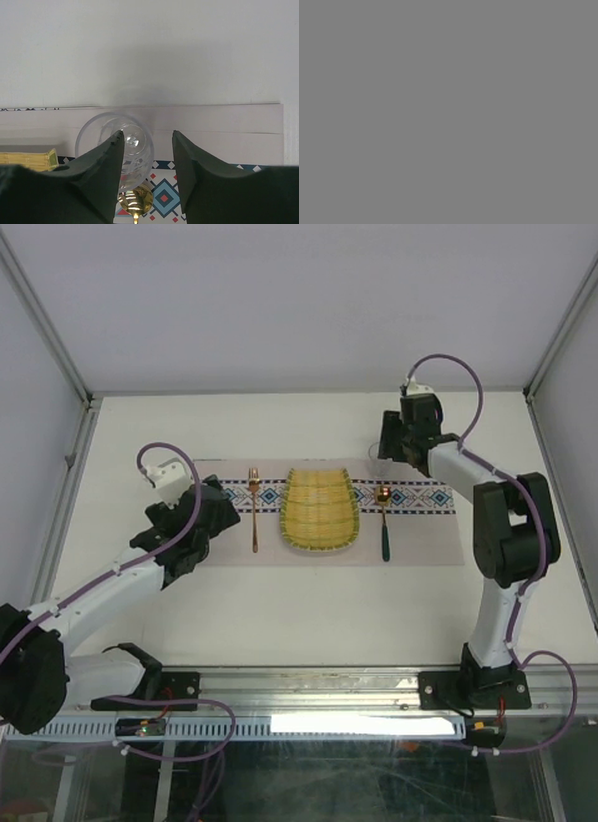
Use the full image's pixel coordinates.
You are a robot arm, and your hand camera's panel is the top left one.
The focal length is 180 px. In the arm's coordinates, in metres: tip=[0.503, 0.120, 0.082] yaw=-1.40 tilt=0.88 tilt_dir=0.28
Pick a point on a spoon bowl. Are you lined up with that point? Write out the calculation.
Spoon bowl: at (136, 201)
Going straight down, the gripper lands at: (155, 128)
Offset right in the picture ≈ -0.018 m
Offset up in the picture ≈ -0.076 m
Picture right, in the arm's axes = (cos(yaw), sin(yaw)) = (cos(-1.40), sin(-1.40)) = (0.170, -0.985)
Picture up, in the arm's axes = (-sin(yaw), cos(yaw)) = (0.985, 0.170)
Move = offset right × picture right + offset up × picture up = -0.018 × (0.170, -0.985) + (-0.076) × (0.985, 0.170) = (-0.078, 0.005) m
Goal = tip + move = (0.503, 0.120) + (-0.078, 0.005) = (0.425, 0.125) m
Length of the move = √((-0.078)² + 0.005²) = 0.078 m
Lined up (within 0.02 m)? 0.078 ≥ 0.02, so no
